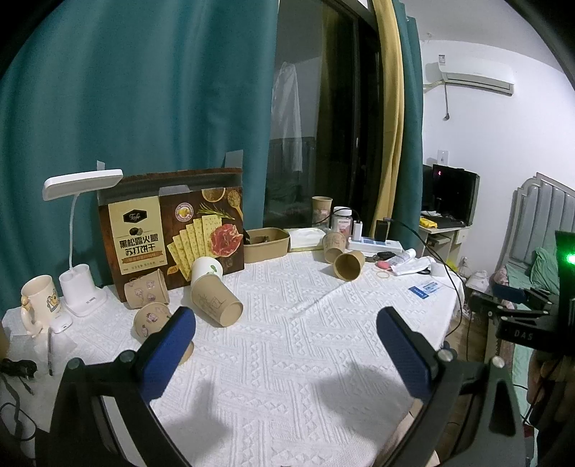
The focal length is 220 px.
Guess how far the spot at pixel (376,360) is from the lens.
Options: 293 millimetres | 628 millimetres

293 millimetres

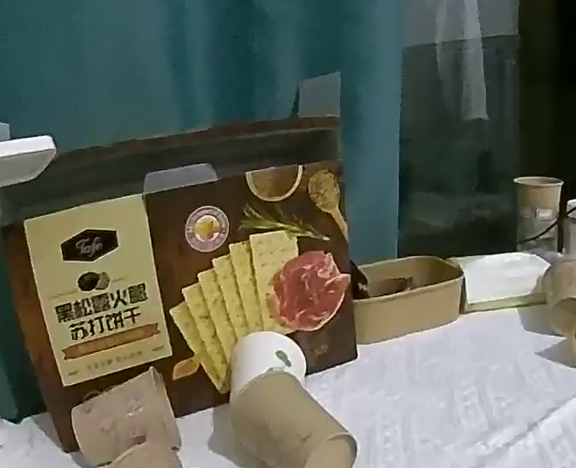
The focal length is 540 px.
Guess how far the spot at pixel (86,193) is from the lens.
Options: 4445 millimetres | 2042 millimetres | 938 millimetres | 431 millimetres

431 millimetres

